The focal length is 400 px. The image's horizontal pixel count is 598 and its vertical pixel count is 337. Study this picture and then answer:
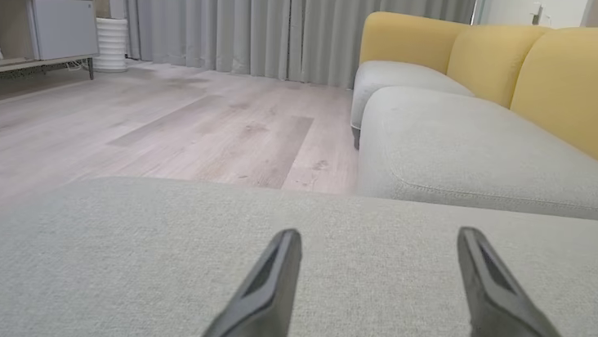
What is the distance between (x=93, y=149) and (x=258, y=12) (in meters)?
2.379

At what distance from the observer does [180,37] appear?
3.780 meters

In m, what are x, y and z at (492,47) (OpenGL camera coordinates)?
(0.932, 0.599, -1.859)

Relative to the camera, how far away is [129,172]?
145.6cm

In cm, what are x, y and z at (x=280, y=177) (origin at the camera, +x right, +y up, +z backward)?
(-6.3, -3.3, -151.8)

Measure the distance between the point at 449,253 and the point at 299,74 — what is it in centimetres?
352.2

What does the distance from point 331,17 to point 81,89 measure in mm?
1983

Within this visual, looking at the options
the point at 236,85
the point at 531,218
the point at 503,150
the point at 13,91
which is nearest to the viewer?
the point at 531,218

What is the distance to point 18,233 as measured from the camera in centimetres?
37.4

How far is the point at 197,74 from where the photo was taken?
3.464m

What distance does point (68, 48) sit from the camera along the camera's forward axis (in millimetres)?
2584

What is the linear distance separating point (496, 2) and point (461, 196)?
8.973 feet

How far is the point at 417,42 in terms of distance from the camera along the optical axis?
267.3 cm

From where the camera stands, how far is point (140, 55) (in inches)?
152.23

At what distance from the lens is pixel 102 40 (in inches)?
120.18

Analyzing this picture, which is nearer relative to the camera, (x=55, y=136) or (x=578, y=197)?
(x=578, y=197)

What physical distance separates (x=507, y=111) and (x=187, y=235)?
121.4cm

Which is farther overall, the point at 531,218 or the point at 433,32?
the point at 433,32

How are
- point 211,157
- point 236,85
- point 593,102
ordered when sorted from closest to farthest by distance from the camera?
point 593,102 → point 211,157 → point 236,85

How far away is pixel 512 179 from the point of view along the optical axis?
645 mm

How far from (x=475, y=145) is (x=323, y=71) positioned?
3.041 metres

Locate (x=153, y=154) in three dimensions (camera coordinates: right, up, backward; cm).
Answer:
(-53.8, 4.9, -164.7)

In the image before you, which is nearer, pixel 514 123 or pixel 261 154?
pixel 514 123
